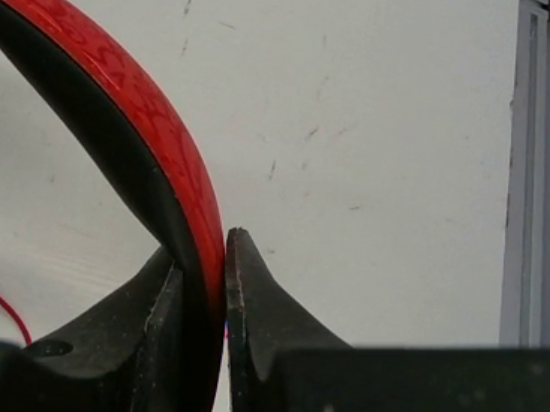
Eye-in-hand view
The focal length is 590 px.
(1) Depth difference? the point at (57, 231) vs. the point at (77, 96). Roughly is fine.
Solution: 229 mm
(2) For this image, determine the depth of the red headband at pixel (101, 93). Roughly is fine.
Solution: 105 mm
(3) Distance of the point at (528, 143) from the lens? Roughly is fine.
Solution: 505 mm
(4) How much further away from here is the point at (270, 252) than the point at (179, 355)? Roughly is fine.
Solution: 264 mm
(5) From this vantage point, how far off is the point at (357, 179)? Roughly is fine.
Solution: 419 mm
(6) I want to know how far the point at (197, 20) is from the camera. Roughly is fine.
Solution: 407 mm
(7) How far is the red headband at pixel (101, 93) to the point at (357, 179)? Roughly is fine.
Solution: 326 mm
